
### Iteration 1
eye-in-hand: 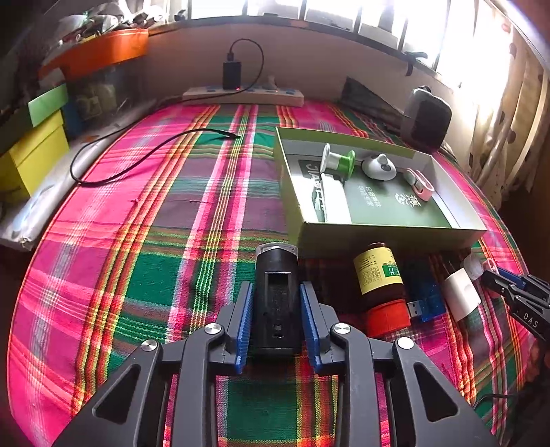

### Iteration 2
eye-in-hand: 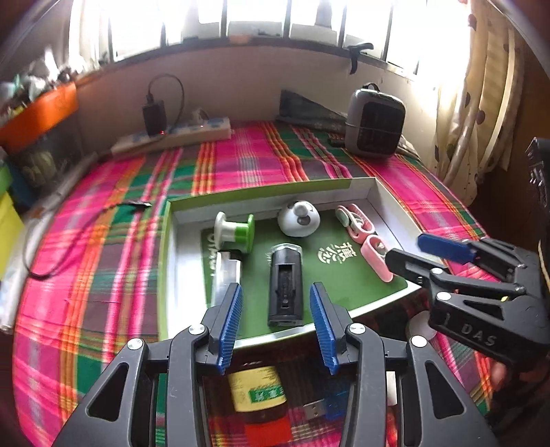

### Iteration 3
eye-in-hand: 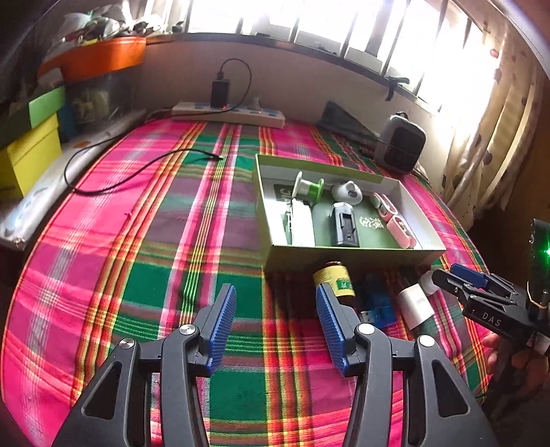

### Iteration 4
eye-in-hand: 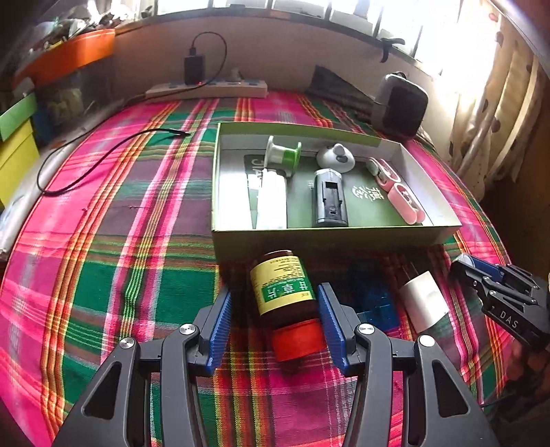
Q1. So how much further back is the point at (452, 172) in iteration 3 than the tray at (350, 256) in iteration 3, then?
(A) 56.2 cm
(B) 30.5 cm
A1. B

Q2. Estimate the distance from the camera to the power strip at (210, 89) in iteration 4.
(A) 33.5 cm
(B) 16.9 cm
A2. A

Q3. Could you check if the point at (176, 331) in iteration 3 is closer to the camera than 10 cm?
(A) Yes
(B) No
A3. A

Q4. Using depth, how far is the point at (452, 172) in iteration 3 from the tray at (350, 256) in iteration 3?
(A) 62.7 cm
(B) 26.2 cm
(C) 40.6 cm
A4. A

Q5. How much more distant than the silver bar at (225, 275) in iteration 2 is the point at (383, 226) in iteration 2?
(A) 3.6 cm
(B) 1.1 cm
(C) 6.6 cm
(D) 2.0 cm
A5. C

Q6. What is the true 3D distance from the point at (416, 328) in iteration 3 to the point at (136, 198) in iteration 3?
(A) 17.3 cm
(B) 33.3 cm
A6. B

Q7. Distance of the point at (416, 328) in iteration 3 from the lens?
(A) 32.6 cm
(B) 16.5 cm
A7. B

